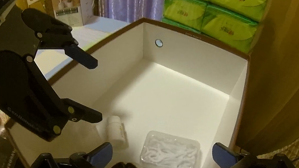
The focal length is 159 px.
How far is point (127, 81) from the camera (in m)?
0.351
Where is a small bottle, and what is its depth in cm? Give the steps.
Pixel: (116, 129)
Edge pixels: (112, 115), (118, 149)
Apparent span = √((118 - 112)² + (149 - 115)²) = 35 px
Physical span ≈ 5.7 cm
Distance from the camera = focal length × physical span / apparent span = 159 × 5.7 / 35 = 25.9 cm
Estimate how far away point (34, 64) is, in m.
0.105
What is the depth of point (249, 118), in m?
0.616
